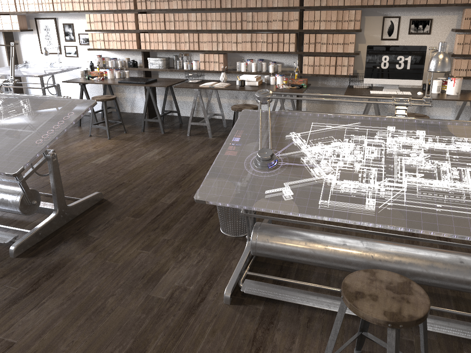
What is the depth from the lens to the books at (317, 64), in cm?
528.8
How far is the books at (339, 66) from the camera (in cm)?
521.0
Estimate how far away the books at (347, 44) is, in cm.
509.6
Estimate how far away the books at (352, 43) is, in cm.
507.6
